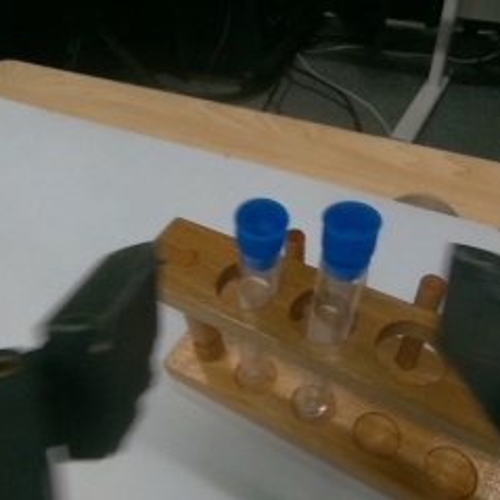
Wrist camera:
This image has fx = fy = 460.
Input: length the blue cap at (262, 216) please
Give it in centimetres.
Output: 2.2
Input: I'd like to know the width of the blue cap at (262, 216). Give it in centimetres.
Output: 1.4
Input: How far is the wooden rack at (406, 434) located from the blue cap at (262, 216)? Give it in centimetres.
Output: 12.2
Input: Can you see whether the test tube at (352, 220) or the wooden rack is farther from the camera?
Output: wooden rack
